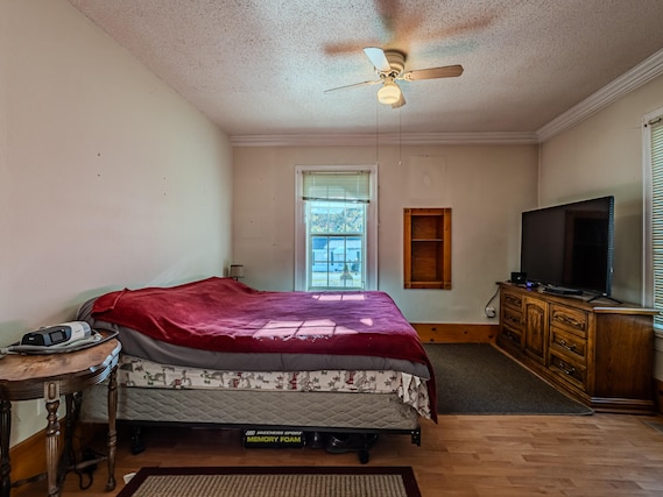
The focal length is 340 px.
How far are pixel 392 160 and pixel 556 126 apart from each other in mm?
1805

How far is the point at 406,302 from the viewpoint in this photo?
4255 millimetres

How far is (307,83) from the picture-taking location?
2.85 meters

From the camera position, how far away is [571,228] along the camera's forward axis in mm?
2947

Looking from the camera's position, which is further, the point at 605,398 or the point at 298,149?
the point at 298,149

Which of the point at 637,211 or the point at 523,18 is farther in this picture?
the point at 637,211

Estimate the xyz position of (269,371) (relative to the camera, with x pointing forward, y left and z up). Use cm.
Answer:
(185, 33, -67)

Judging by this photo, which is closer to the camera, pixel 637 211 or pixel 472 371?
pixel 637 211

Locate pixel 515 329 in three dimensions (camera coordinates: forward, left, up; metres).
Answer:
(3.62, -1.98, -0.88)

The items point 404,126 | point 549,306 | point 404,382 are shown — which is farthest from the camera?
point 404,126

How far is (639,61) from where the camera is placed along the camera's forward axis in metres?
2.43

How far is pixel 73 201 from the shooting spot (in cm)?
190

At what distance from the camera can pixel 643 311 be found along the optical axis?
2.37 meters

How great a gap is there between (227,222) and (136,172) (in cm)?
181

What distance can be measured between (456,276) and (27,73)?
4.12 meters

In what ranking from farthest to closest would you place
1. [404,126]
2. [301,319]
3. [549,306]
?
[404,126] → [549,306] → [301,319]

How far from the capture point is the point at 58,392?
1.29 m

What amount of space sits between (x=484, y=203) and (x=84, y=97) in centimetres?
400

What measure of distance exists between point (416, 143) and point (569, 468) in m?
3.48

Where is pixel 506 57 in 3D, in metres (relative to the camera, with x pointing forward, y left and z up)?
(2.42, -1.25, 1.37)

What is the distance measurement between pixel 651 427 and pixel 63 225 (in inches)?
148

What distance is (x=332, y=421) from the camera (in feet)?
6.05

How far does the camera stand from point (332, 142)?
14.1 ft
